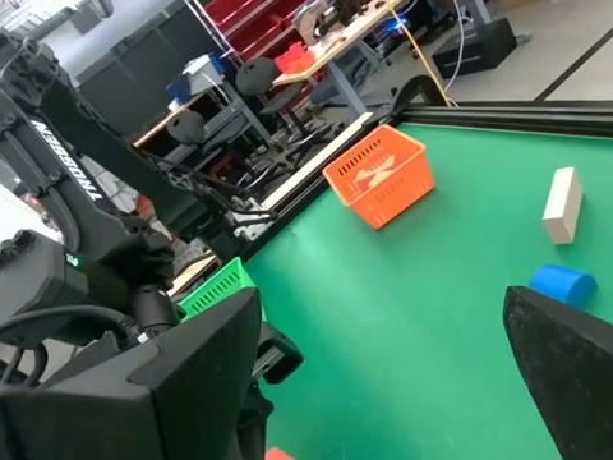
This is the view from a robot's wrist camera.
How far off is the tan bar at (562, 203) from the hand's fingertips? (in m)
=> The straight-line distance between the gripper tips and the tan bar at (562, 203) is 0.265 m.
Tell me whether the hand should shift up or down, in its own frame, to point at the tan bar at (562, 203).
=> To aim directly at the tan bar at (562, 203), the end effector must shift, in its own frame, down.
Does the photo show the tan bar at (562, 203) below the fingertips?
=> No.
